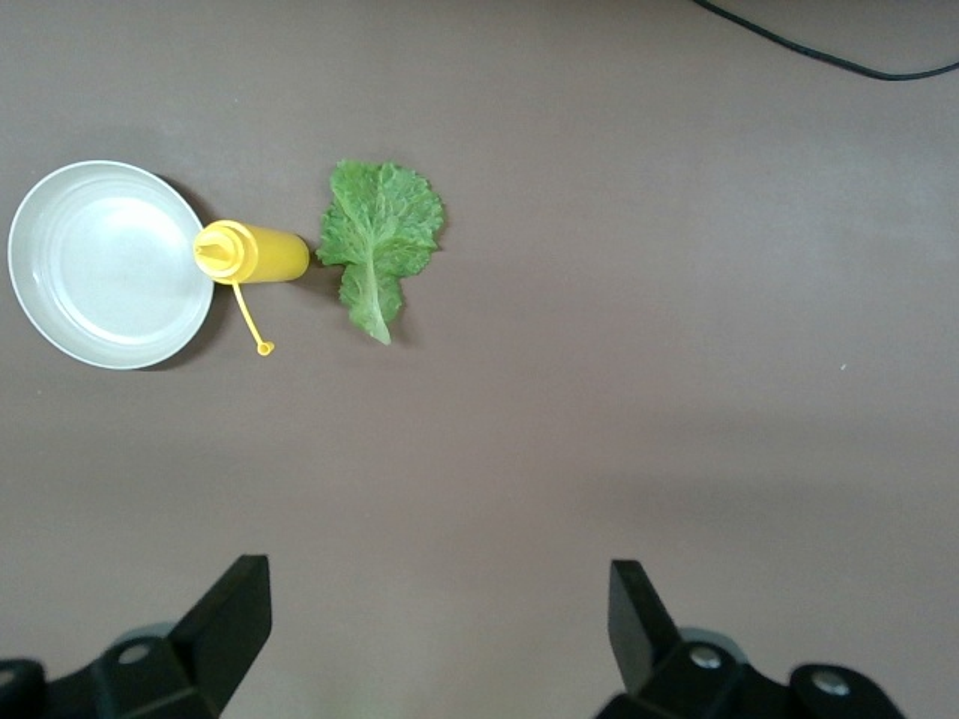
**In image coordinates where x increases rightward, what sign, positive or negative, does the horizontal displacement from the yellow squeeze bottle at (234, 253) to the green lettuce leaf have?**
positive

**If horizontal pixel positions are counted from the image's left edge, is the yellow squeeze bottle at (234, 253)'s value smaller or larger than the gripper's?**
smaller

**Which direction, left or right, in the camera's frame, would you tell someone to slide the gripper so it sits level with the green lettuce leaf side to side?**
left

